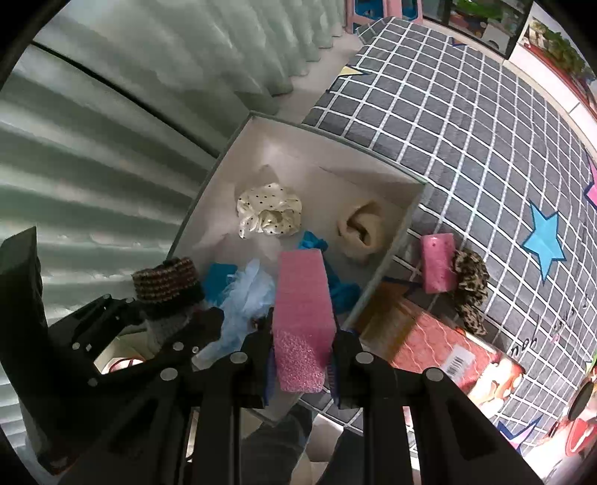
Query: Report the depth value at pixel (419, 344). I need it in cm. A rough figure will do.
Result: 13
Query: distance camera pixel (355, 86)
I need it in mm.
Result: 292
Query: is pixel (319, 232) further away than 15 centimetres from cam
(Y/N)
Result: Y
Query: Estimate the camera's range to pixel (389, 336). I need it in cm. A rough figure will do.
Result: 16
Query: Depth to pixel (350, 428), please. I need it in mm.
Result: 259
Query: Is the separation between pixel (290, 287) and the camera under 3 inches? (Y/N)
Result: N
